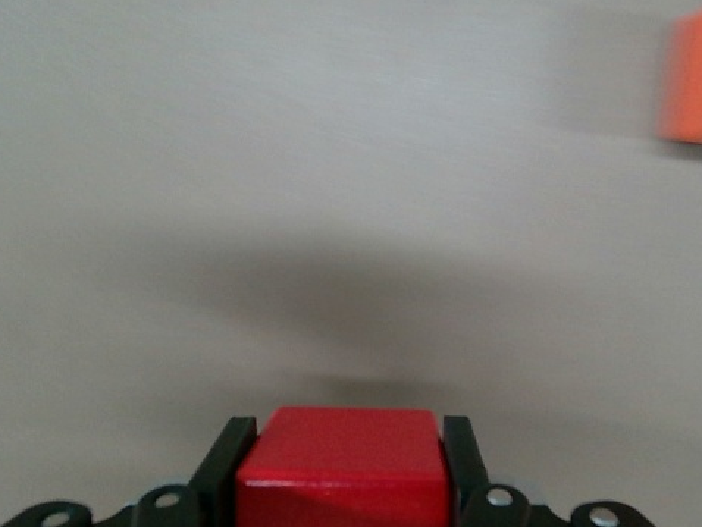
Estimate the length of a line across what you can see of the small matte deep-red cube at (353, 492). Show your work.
Physical span ≈ 4.7 cm
Opposite edges: (235, 492), (451, 492)
Apparent span = 451 - 235 = 216 px
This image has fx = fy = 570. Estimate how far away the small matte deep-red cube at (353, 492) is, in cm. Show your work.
Depth = focal length * physical span / apparent span = 570 * 4.7 / 216 = 12.4 cm
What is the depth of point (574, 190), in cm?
23.0
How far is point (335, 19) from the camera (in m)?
0.220
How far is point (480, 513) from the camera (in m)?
0.110
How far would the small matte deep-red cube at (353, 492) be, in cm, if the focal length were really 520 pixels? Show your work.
Depth = focal length * physical span / apparent span = 520 * 4.7 / 216 = 11.3 cm
